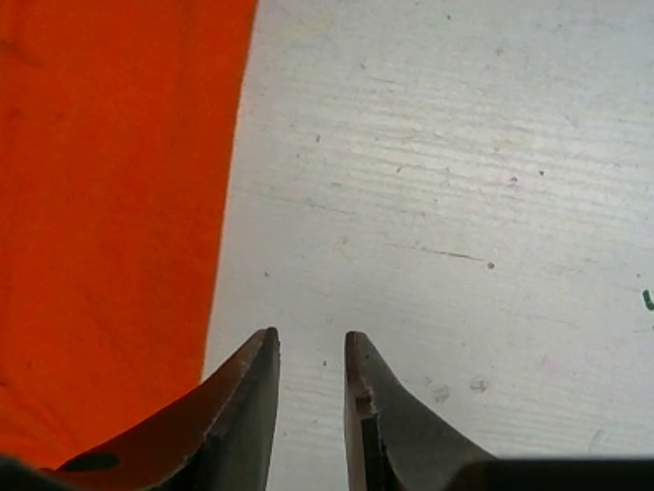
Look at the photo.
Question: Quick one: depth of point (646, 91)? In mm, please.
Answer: About 247 millimeters.

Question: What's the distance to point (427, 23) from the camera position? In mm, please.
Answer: About 257 millimeters.

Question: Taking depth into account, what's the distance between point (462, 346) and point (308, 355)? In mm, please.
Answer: About 62 millimeters.

